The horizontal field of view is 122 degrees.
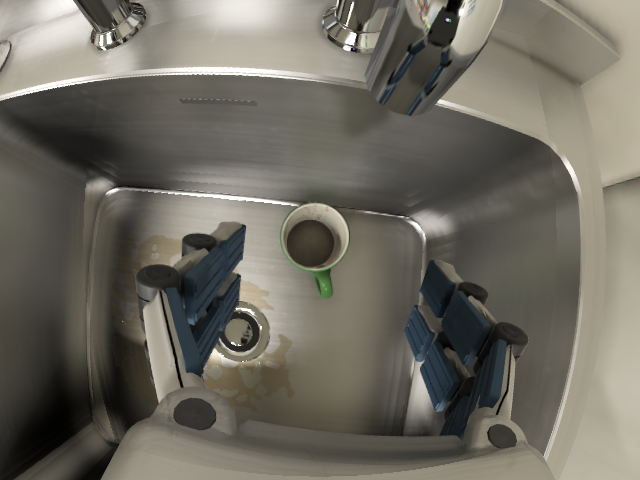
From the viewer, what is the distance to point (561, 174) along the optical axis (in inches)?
7.36

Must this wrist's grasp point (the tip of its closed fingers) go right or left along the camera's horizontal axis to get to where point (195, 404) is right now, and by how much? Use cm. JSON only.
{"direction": "left", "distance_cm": 2.8}

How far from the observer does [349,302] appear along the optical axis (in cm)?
43.1

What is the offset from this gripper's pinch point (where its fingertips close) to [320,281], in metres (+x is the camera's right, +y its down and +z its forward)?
(-0.005, 0.021, 0.199)

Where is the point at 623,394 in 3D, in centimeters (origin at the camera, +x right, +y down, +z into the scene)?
(55.5, 28.3, 29.4)

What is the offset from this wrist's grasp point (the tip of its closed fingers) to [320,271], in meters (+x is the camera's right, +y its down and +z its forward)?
(-0.005, 0.009, 0.190)

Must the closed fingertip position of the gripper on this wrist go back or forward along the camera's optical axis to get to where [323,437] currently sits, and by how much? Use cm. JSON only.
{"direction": "back", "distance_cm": 9.8}

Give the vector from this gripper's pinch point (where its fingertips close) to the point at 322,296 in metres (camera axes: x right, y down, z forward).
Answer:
(-0.003, 0.041, 0.211)

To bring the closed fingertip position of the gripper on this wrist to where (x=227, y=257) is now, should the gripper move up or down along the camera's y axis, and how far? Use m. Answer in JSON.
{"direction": "up", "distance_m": 0.019}

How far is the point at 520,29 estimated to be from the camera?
0.16 m

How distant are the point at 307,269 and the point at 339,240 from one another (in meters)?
0.07

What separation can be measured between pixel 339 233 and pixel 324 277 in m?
0.07

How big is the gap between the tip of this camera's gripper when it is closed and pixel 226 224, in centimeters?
6.1

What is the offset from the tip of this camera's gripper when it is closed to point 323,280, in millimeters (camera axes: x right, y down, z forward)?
(-2, 20, 198)

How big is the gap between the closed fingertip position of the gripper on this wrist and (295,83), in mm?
126

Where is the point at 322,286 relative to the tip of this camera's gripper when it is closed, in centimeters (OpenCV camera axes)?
(-0.3, 2.7, 19.9)

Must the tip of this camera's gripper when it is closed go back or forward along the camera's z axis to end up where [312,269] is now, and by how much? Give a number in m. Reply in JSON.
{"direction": "forward", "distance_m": 0.188}

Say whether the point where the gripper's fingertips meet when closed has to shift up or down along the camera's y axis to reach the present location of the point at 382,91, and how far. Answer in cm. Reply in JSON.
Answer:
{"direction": "up", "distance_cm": 6.2}

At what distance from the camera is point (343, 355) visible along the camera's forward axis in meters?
0.42

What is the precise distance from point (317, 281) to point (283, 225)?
0.339ft
